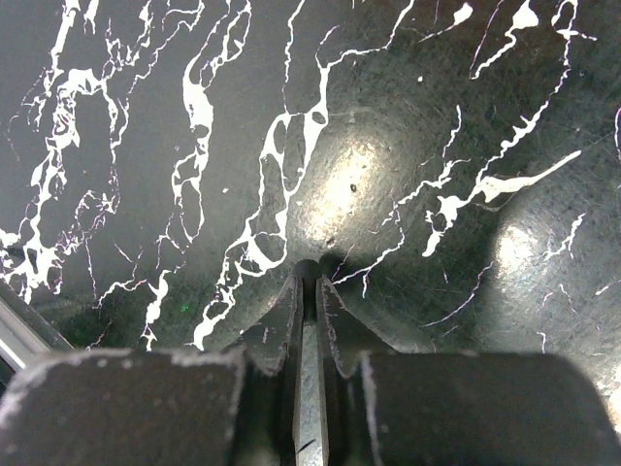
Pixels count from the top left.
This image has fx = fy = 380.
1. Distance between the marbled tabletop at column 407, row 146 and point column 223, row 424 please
Approximately 13.1cm.
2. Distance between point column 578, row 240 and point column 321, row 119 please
Approximately 10.8cm.
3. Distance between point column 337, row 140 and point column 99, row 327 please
Approximately 18.2cm.
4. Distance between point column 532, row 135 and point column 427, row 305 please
Approximately 7.5cm.
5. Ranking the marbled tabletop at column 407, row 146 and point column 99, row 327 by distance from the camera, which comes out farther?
Point column 99, row 327.
